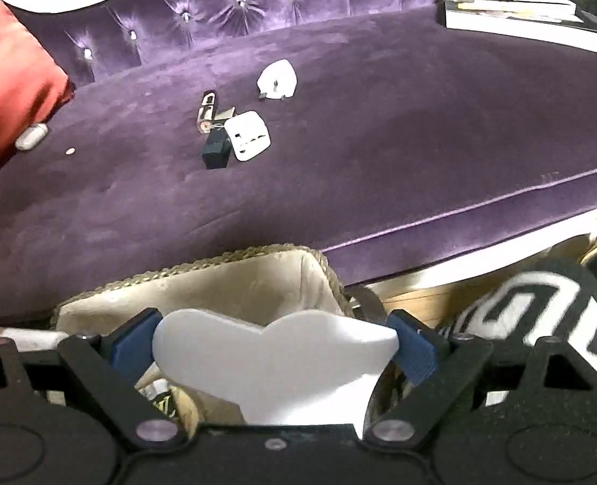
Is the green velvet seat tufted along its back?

The back is tufted, but the velvet is purple, not green.

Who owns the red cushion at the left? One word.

Unknown

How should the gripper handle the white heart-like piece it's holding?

Steady, gentle grip; avoid twisting it.

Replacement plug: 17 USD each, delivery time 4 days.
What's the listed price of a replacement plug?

A replacement plug is listed at 17 USD.

Does the adapter at (248, 136) appear closer to the camera than pixel (538, 14) in this picture?

yep

